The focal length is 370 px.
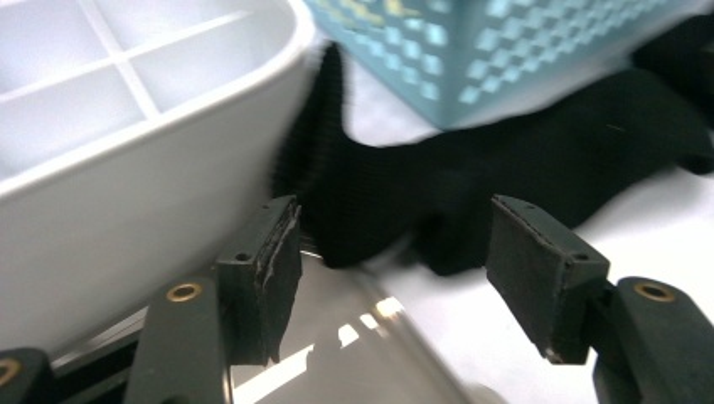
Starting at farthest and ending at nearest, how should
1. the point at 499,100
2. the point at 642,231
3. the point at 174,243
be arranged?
the point at 499,100 > the point at 642,231 > the point at 174,243

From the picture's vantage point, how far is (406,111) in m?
0.208

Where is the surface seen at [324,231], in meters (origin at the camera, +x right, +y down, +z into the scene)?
(-0.013, 0.011, 0.137)

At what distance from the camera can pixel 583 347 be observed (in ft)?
0.240

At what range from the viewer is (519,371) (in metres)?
0.132

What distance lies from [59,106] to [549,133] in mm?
221

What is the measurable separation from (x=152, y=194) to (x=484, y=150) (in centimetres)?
14.6

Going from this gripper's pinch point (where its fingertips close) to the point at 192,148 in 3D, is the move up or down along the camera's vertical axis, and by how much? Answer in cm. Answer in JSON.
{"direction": "up", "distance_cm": 2.3}

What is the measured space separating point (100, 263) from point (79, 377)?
2.59 inches

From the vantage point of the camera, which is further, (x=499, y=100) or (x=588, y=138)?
(x=499, y=100)

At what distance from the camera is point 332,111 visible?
0.111m

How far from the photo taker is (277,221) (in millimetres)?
86

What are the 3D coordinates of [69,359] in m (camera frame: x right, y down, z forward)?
(-0.106, 0.058, 0.133)

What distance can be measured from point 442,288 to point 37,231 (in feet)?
0.437

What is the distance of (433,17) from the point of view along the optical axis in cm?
15.4

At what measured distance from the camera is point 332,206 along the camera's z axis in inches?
5.56

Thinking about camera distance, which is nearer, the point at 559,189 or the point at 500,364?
the point at 500,364

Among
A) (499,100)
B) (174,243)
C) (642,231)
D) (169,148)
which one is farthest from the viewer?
(499,100)

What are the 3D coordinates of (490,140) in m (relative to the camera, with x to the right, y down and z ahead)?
(0.068, -0.032, 0.187)

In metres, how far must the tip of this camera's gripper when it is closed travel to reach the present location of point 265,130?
0.051

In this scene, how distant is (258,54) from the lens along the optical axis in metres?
0.184

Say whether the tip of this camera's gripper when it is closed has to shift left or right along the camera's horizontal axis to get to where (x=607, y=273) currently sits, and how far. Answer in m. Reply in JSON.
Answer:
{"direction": "right", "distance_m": 0.037}

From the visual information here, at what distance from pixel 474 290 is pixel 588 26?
167 millimetres

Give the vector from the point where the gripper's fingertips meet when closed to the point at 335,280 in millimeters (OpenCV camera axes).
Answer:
(-19, 25, 36)

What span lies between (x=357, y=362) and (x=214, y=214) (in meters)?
0.075

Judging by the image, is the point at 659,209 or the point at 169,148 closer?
the point at 169,148

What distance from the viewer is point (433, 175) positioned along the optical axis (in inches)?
6.66
